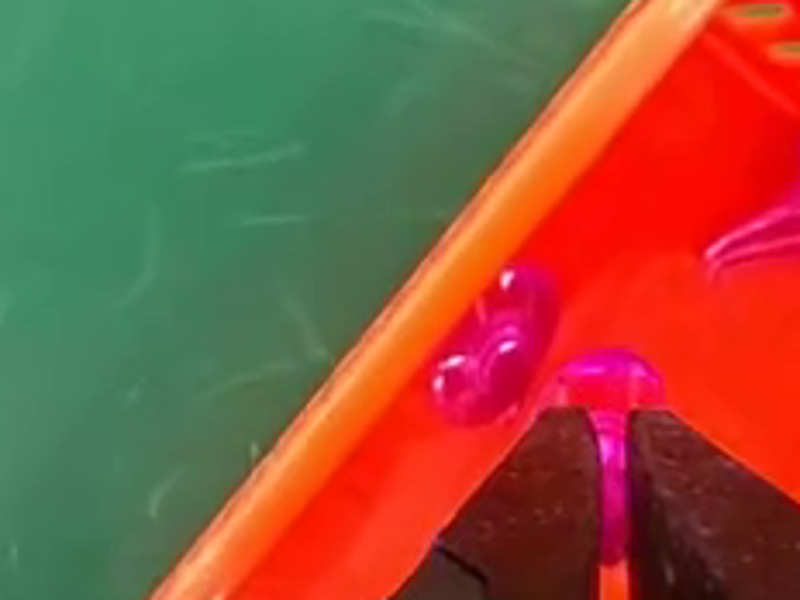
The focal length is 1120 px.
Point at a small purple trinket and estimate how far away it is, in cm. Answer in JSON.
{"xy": [505, 336], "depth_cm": 14.9}
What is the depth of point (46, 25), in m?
0.136
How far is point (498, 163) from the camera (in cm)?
14.9
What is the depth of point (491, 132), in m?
0.147
